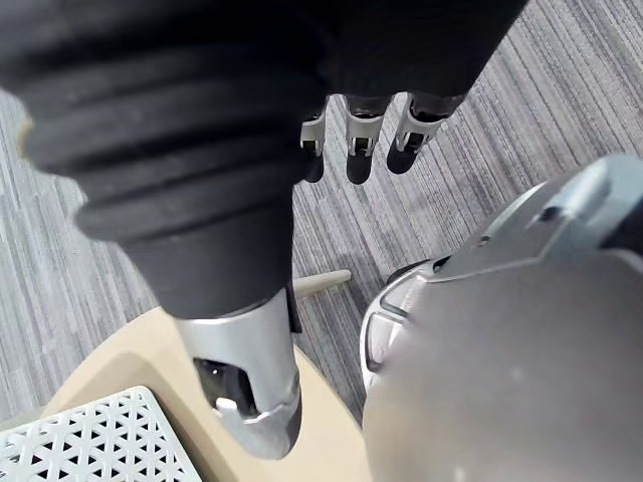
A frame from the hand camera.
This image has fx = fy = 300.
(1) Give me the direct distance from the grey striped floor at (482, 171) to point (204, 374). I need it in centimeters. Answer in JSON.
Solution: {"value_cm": 60.4}
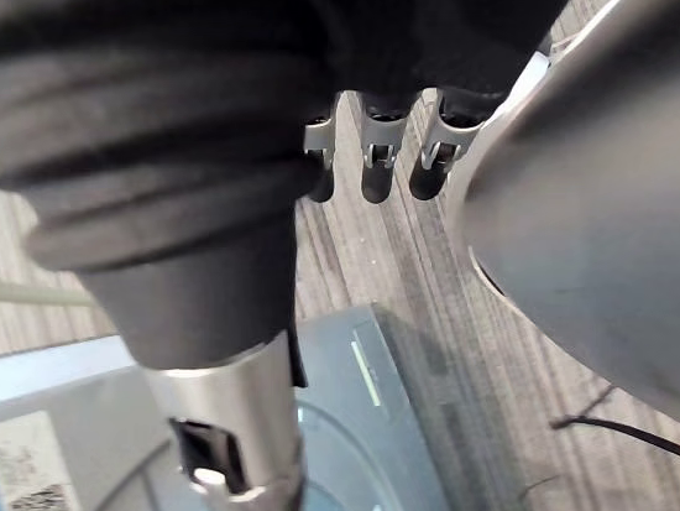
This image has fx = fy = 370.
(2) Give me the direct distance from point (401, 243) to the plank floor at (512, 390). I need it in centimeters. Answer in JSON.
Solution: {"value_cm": 27.7}
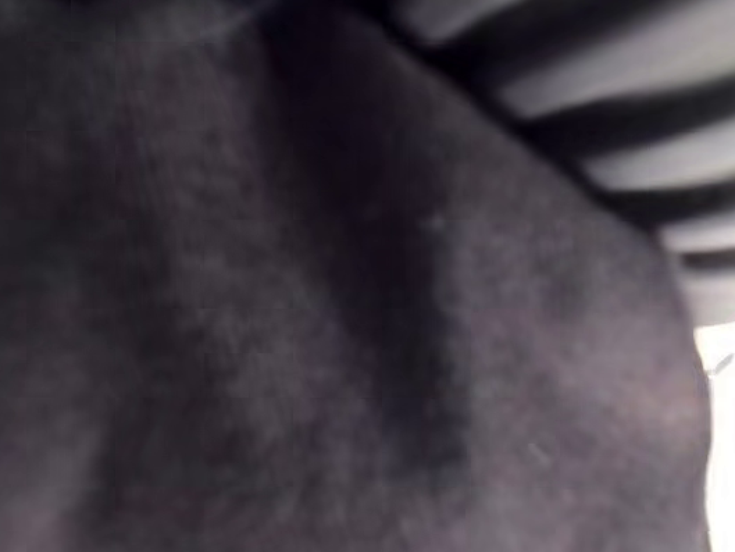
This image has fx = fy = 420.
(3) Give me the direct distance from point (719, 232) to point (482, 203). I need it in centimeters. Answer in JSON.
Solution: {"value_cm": 3.9}
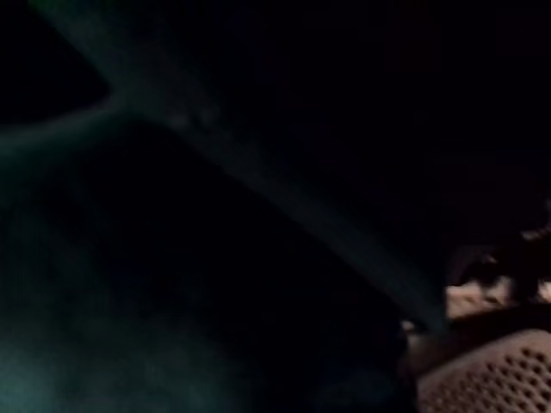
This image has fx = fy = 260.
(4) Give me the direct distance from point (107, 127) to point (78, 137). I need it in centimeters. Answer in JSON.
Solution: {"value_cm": 0.5}
